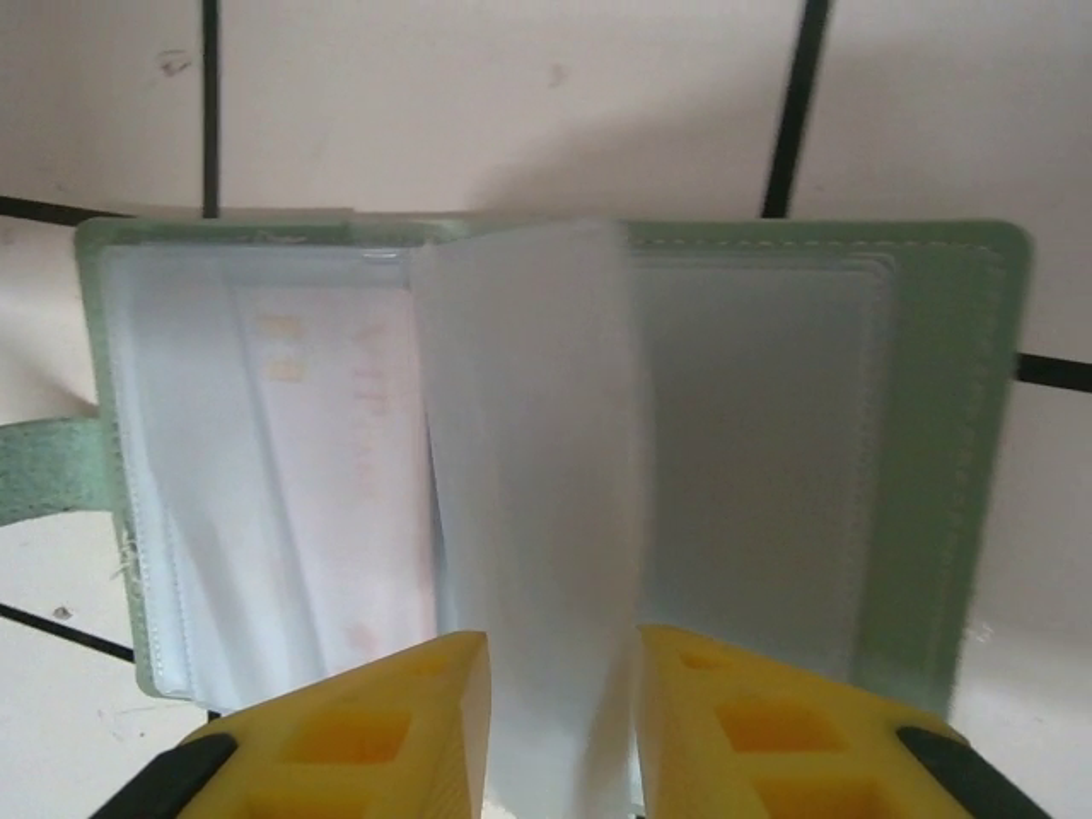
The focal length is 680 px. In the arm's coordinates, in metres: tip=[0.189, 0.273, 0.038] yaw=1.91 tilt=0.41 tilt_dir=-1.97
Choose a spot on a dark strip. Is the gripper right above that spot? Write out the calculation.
Dark strip: at (778, 162)
Going straight down, the gripper lands at: (571, 645)
Offset right in the picture ≈ 0.026 m
Offset up in the picture ≈ 0.068 m
Picture right, in the arm's axes = (cos(yaw), sin(yaw)) = (cos(1.91), sin(1.91)) = (-0.333, 0.943)
Picture up, in the arm's axes = (-sin(yaw), cos(yaw)) = (-0.943, -0.333)
Move = offset right · picture right + offset up · picture up = 0.026 · (-0.333, 0.943) + 0.068 · (-0.943, -0.333) = (-0.073, 0.002) m
New position = tip + move = (0.189, 0.273) + (-0.073, 0.002) = (0.116, 0.275) m
Distance to move = √((-0.073)² + 0.002²) = 0.073 m
Lined up (within 0.02 m)? 0.073 ≥ 0.02, so no
